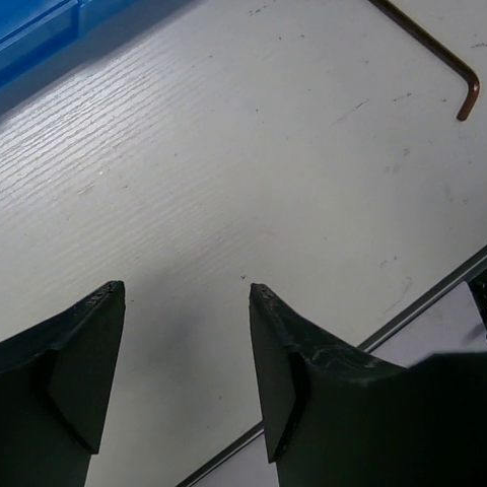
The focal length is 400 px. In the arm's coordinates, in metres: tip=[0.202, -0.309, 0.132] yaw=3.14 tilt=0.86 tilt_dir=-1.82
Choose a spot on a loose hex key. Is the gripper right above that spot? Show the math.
Loose hex key: pixel (429, 42)
Where the gripper would land: (144, 262)
Error right in the image ≈ 0.209 m
Error up in the image ≈ 0.158 m
Image right, in the arm's axes = (cos(yaw), sin(yaw)) = (cos(3.14), sin(3.14)) = (-1.000, 0.002)
Image up, in the arm's axes = (-sin(yaw), cos(yaw)) = (-0.002, -1.000)
Move = error right × image right + error up × image up = 0.209 × (-1.000, 0.002) + 0.158 × (-0.002, -1.000) = (-0.209, -0.158) m
Target = tip + move = (0.202, -0.309) + (-0.209, -0.158) = (-0.007, -0.467) m
Length of the move = √((-0.209)² + (-0.158)²) = 0.262 m
Lined up (within 0.02 m)? 0.262 ≥ 0.02, so no
